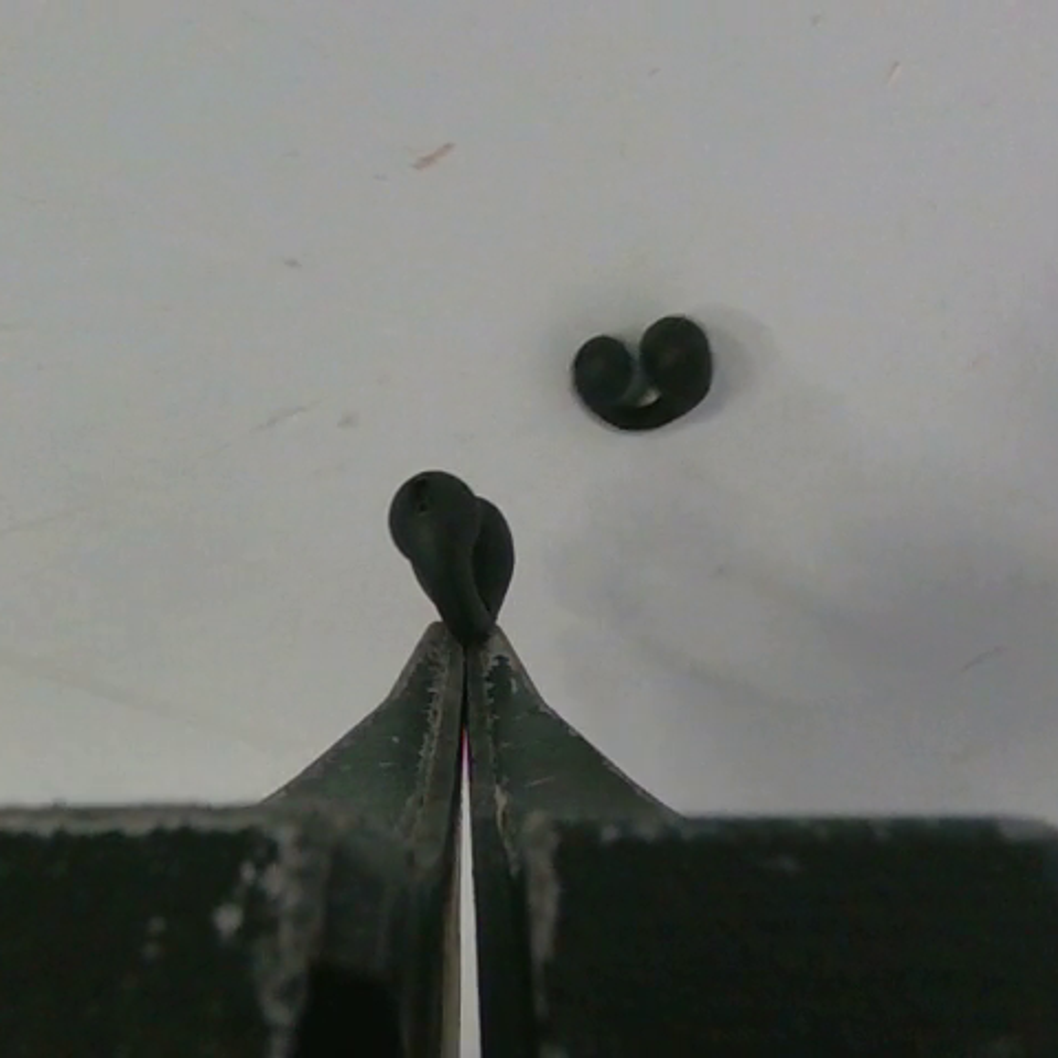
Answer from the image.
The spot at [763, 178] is 0 centimeters above the table.
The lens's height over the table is 17 centimeters.
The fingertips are 5 centimeters off the table.
